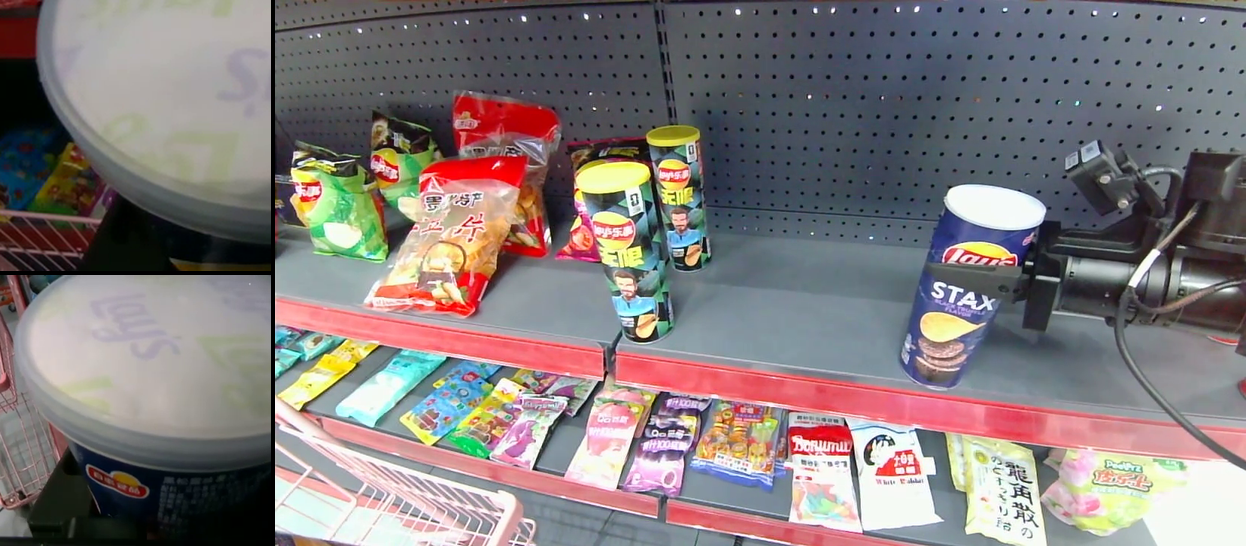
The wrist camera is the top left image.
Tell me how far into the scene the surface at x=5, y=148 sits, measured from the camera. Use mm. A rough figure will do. about 892mm
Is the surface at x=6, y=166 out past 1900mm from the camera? no
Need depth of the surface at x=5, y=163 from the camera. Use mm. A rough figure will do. about 852mm
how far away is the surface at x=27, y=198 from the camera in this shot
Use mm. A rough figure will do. about 793mm
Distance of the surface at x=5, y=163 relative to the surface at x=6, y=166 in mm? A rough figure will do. about 6mm
